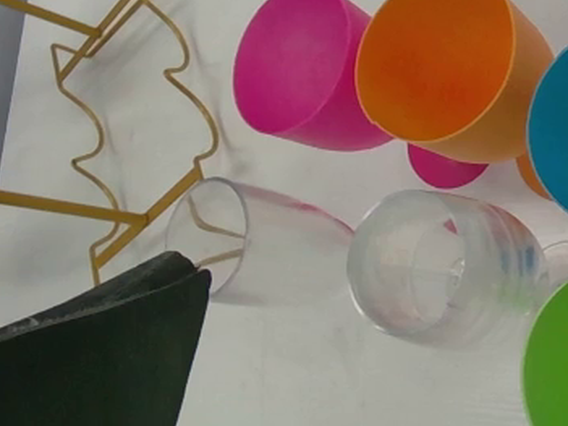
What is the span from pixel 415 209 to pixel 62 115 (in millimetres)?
653

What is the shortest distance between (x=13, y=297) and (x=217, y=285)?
2.007 feet

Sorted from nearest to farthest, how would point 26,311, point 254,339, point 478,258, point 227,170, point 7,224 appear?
point 478,258 < point 254,339 < point 227,170 < point 26,311 < point 7,224

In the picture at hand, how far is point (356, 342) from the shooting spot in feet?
1.662

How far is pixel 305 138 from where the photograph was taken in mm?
366

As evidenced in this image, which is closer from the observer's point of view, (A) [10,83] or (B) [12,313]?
(B) [12,313]

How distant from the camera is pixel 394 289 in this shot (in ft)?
0.930

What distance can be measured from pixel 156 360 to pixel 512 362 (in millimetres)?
343

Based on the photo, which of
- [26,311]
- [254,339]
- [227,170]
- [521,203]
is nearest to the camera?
[521,203]

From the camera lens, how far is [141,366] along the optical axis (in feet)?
0.395

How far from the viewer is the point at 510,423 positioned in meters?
0.415

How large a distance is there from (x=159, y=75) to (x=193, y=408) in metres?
0.332

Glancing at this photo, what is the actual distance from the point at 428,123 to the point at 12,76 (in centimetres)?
80.0

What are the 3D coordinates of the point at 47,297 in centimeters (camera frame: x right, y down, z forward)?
(-24.3, 8.8, 80.0)

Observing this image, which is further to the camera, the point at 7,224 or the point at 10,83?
the point at 10,83

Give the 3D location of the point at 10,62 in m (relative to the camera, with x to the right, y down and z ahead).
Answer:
(-0.360, -0.204, 1.007)

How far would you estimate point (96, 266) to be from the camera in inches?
26.01

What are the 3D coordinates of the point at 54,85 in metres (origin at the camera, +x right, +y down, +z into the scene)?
(-0.265, -0.153, 0.878)

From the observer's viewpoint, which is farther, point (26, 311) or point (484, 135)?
point (26, 311)

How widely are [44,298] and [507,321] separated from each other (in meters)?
0.621

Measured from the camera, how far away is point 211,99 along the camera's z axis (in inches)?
26.51

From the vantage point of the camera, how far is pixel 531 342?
0.805 feet

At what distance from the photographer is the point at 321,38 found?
0.404 metres
